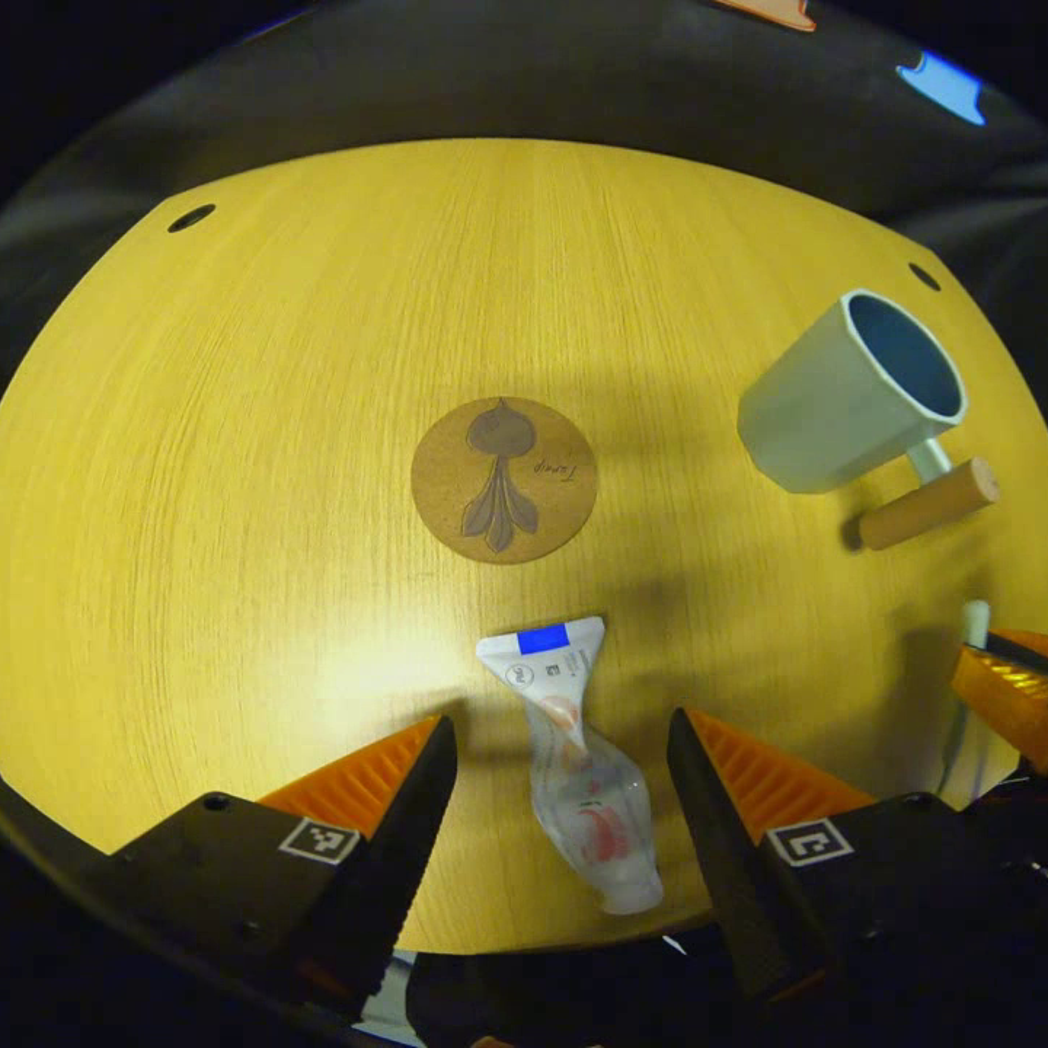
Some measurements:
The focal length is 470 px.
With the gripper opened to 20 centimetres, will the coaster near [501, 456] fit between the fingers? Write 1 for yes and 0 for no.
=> 1
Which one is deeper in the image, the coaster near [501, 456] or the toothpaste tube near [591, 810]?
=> the coaster
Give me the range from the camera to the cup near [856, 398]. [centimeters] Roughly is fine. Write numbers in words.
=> fifteen centimetres
